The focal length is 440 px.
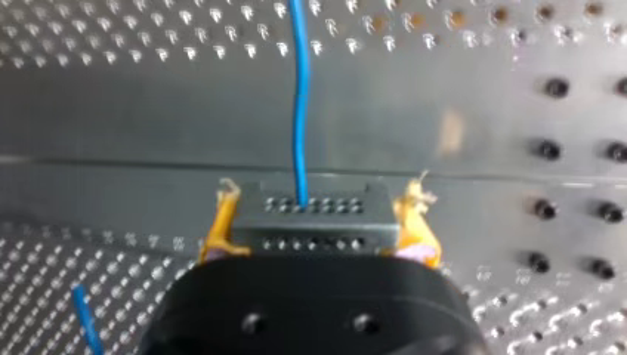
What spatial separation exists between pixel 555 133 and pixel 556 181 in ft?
0.079

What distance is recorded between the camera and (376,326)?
0.235 feet

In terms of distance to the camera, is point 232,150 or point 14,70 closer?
point 232,150

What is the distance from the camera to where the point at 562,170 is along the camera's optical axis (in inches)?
8.73

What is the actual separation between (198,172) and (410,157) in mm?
136

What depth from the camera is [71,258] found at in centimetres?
34.7

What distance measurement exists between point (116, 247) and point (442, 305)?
305mm

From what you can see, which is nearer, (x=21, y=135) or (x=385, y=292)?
(x=385, y=292)

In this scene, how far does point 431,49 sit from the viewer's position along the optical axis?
8.88 inches

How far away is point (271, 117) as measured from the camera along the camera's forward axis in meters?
0.263

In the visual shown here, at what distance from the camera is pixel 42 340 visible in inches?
15.20

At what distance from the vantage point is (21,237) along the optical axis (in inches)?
14.13

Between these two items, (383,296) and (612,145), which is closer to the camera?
(383,296)

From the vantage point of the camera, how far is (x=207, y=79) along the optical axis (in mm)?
269

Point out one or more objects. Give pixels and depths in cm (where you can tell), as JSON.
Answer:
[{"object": "round cable", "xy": [297, 95]}, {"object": "dark grey rectangular connector", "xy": [314, 235], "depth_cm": 11.2}]

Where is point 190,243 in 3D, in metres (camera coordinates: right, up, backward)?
(-0.085, -0.042, -0.307)

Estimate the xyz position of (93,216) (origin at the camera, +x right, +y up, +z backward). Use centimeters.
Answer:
(-16.1, -2.5, -32.8)

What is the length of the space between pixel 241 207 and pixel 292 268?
0.041 m
